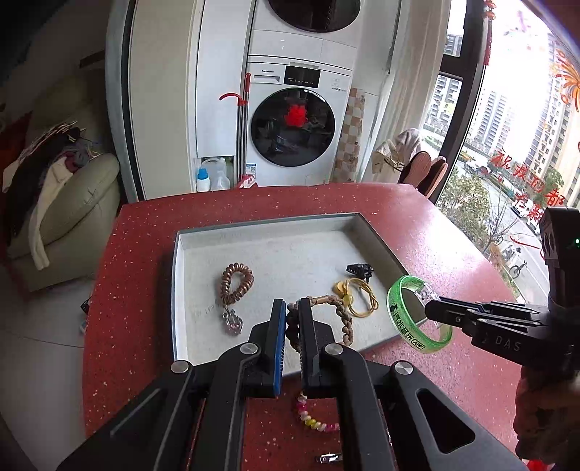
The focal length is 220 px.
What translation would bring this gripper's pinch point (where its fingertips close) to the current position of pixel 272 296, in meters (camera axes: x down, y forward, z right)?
(0.024, 0.136, -0.025)

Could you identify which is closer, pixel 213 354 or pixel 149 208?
pixel 213 354

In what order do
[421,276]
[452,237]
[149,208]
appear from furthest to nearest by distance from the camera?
1. [452,237]
2. [149,208]
3. [421,276]

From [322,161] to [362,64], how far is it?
2.523 feet

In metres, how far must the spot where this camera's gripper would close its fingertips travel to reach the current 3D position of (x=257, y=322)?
0.124

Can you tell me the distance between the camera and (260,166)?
1279 millimetres

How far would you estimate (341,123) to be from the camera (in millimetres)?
1194

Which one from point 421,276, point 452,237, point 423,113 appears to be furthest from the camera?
point 423,113

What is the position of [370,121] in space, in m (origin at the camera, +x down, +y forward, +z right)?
(-0.913, 1.363, 0.565)

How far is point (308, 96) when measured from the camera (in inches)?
40.55

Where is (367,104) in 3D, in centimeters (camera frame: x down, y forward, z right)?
(-99.7, 126.2, 52.4)

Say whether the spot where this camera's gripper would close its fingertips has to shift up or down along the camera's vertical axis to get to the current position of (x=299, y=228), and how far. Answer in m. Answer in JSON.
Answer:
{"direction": "up", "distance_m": 0.064}

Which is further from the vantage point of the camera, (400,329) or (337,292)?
(337,292)

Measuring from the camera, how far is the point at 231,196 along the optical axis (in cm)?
42.3

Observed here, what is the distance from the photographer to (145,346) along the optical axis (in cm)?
19.6

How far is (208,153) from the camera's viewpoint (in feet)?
3.825

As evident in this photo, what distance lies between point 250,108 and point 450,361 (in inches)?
49.94

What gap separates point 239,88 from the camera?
0.940 meters

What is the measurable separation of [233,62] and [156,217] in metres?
1.009

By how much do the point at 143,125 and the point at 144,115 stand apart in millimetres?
50

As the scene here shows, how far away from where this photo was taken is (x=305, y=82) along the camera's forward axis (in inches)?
37.97

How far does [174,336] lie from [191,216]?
24.3 cm

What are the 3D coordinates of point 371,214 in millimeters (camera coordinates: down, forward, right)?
(-69, 439, 163)

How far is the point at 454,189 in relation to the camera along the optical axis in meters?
3.640

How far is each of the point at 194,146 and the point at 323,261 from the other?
1040mm

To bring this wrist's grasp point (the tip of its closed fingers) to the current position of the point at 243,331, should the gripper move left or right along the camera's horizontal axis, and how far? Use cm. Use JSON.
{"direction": "left", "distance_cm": 5.3}

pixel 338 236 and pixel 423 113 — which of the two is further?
pixel 423 113
